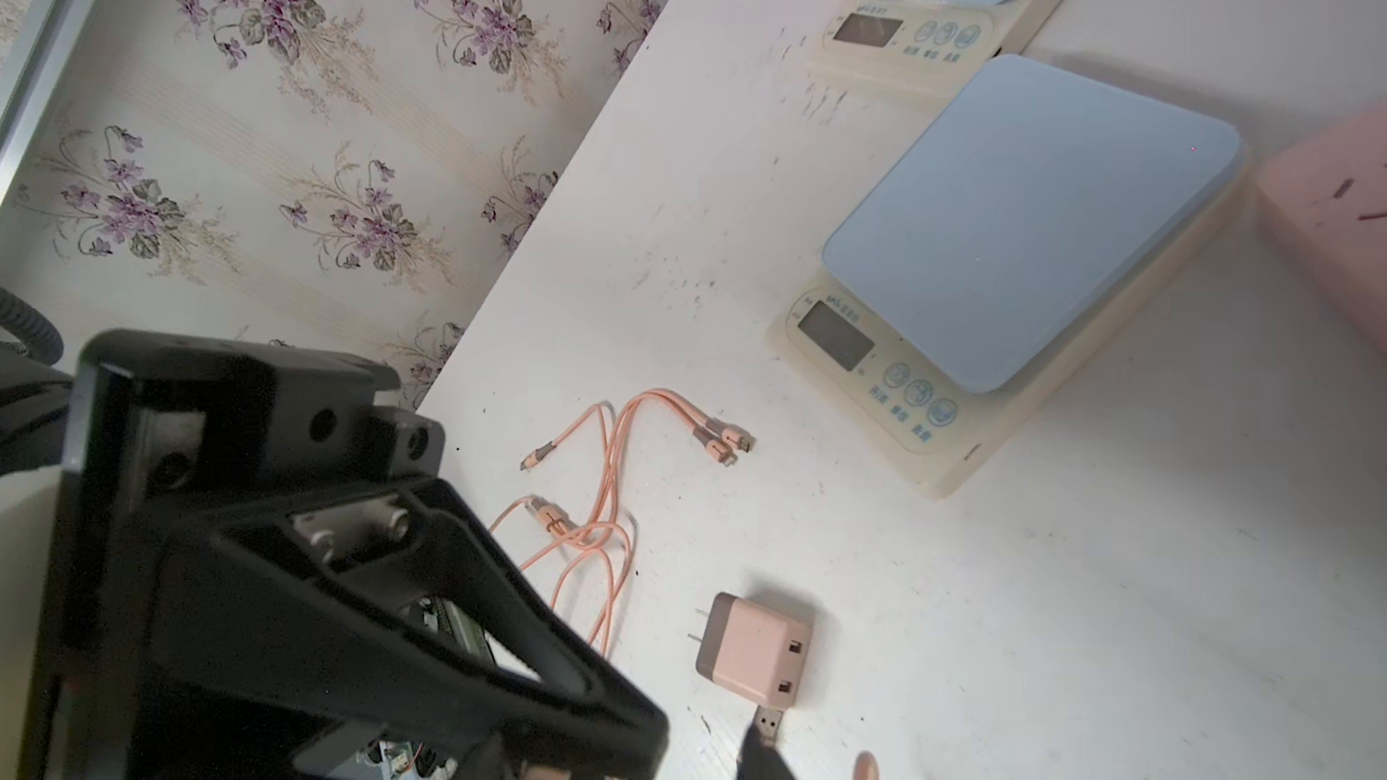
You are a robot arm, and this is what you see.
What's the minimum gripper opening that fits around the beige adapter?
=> 49mm.
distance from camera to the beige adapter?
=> 300mm.
